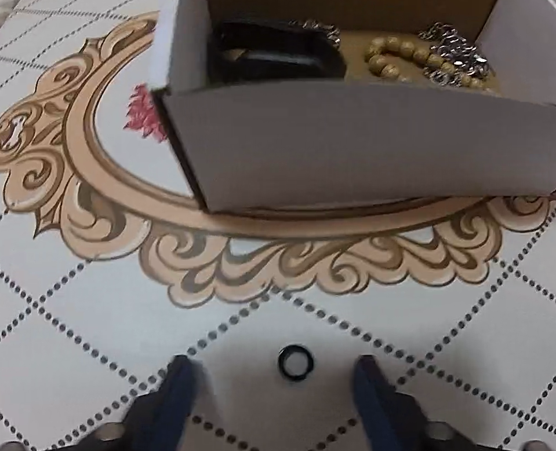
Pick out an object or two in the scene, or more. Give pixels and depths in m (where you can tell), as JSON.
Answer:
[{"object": "black band", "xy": [270, 53]}, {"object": "wooden bead bracelet", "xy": [409, 56]}, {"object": "white patterned table", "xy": [38, 340], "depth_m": 0.121}, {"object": "small black ring", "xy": [294, 361]}, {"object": "open white cardboard box", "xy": [386, 149], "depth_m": 0.109}]

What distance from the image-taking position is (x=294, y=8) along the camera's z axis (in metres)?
0.169

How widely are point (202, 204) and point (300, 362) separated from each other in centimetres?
7.0

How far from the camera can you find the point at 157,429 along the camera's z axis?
73 mm

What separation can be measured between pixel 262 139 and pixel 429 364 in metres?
0.101

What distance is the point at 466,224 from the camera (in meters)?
0.142

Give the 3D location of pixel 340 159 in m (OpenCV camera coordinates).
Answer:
(0.020, -0.022, 0.114)

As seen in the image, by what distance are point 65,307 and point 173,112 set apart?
97 mm

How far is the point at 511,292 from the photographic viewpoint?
0.429ft

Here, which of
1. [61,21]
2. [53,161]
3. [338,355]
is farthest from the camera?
[61,21]

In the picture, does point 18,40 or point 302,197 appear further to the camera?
point 18,40

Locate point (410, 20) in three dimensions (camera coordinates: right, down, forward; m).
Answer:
(0.078, -0.125, 0.177)

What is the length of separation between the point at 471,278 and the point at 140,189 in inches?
5.76

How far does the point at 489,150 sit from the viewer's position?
0.110 m

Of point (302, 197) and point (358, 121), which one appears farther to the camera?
point (302, 197)

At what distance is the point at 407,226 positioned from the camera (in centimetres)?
14.1

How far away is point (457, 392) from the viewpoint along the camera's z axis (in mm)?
116

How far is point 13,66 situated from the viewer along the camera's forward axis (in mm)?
187
